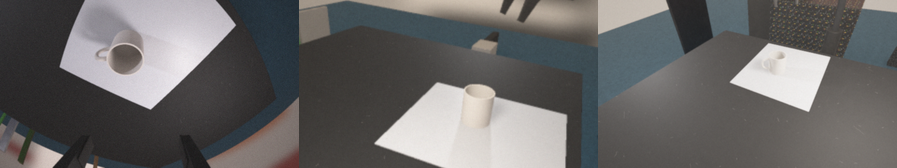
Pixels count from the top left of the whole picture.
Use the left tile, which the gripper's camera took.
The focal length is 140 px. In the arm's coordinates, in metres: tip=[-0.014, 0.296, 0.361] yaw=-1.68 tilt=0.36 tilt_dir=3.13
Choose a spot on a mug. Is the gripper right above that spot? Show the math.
Mug: at (124, 54)
Where the gripper would land: (137, 30)
Offset right in the image ~ -0.039 m
Offset up in the image ~ -0.060 m
Image right, in the arm's axes = (cos(yaw), sin(yaw)) = (cos(-1.68), sin(-1.68)) = (-0.109, -0.994)
Image up, in the arm's axes = (-sin(yaw), cos(yaw)) = (0.994, -0.109)
Move = offset right * image right + offset up * image up = -0.039 * (-0.109, -0.994) + (-0.060) * (0.994, -0.109) = (-0.055, 0.045) m
Goal = tip + move = (-0.014, 0.296) + (-0.055, 0.045) = (-0.069, 0.341) m
Length of the move = sqrt((-0.055)**2 + 0.045**2) = 0.071 m
Lined up (within 0.02 m)? 0.071 >= 0.02, so no
